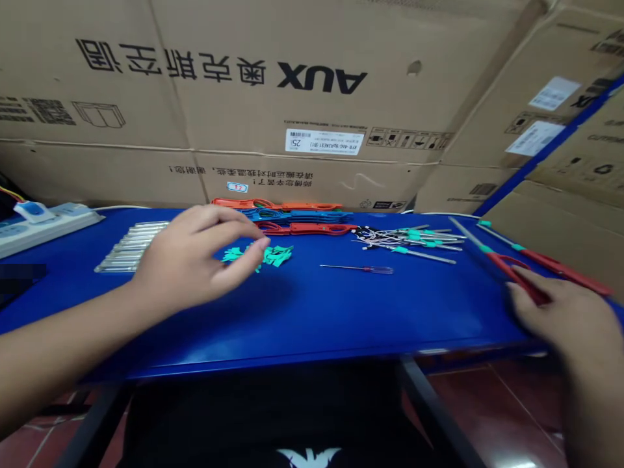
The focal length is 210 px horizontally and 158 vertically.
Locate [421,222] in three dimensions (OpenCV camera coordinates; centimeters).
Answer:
(30.9, -4.5, 61.4)

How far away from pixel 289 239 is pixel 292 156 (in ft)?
0.712

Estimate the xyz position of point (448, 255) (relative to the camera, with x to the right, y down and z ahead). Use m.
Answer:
(0.274, 0.058, 0.440)

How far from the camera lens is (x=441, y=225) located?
2.034ft

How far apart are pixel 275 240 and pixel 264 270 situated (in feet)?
0.310

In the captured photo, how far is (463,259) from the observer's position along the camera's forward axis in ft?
1.438

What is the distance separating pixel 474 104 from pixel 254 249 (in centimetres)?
51.3

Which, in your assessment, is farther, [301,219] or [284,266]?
[301,219]

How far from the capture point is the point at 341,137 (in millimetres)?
389

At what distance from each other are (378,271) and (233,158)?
38.6 cm

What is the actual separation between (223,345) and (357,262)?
0.855ft

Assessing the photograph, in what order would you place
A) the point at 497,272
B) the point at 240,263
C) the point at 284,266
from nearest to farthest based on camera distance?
1. the point at 240,263
2. the point at 284,266
3. the point at 497,272

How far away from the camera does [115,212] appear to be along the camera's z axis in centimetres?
42.4

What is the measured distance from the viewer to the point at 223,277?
17.0 centimetres

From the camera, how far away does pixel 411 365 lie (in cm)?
38.7

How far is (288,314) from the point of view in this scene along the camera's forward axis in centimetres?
28.0

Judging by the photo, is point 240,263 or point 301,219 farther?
point 301,219

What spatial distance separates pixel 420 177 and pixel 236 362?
1.890ft

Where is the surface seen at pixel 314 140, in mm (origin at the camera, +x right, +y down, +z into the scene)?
(3, -227, 382)

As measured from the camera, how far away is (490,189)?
0.586 meters

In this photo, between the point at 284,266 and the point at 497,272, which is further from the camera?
the point at 497,272

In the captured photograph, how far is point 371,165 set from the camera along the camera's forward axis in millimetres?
445

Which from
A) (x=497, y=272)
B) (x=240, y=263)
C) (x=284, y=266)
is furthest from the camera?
(x=497, y=272)
